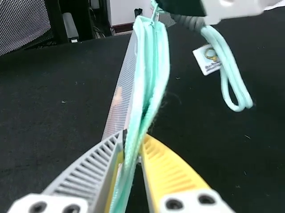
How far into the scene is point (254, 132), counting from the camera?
around 33.5 centimeters
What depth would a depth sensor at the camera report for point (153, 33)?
around 15.4 centimeters
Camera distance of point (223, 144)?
around 32.0 centimeters
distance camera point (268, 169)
around 29.7 centimeters
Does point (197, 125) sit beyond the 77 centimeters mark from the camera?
nope
